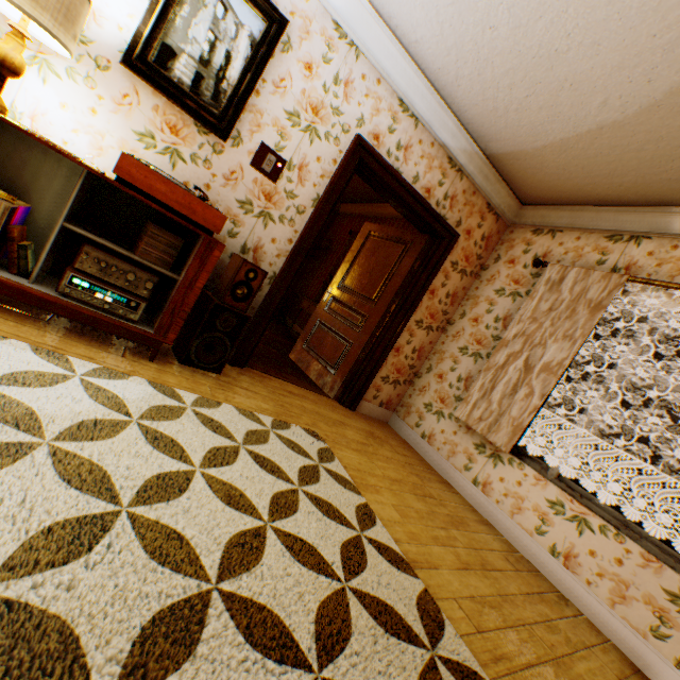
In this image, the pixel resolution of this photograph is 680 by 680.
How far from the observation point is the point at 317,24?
268 centimetres

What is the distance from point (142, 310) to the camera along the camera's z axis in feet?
7.45

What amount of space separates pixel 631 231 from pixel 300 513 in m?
3.77

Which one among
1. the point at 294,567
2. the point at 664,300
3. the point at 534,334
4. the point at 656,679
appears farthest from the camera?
the point at 534,334

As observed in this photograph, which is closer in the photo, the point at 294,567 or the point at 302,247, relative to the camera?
the point at 294,567

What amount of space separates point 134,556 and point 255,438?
1137 millimetres

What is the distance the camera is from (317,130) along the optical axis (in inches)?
116

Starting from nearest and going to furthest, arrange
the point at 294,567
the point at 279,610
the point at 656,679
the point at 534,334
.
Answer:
the point at 279,610 → the point at 294,567 → the point at 656,679 → the point at 534,334

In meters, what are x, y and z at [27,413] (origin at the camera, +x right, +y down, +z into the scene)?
(-1.23, 0.29, 1.34)

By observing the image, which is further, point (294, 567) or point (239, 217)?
point (239, 217)

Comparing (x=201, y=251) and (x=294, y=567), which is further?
(x=201, y=251)

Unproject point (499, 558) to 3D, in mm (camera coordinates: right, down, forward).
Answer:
(1198, 1636, 2547)

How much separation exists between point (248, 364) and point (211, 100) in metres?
2.30

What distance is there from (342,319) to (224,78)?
2.75 m

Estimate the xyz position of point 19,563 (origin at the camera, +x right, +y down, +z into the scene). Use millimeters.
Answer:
(-813, 568, 863)

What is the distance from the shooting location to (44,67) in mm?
2121

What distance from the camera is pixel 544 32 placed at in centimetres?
220

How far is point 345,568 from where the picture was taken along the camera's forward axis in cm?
150

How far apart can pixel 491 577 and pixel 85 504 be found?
2.35 meters

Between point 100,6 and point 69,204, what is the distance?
52.4 inches

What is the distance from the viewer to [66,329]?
2.19 m

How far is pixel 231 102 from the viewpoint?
258 cm

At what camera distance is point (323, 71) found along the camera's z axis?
2.81 meters
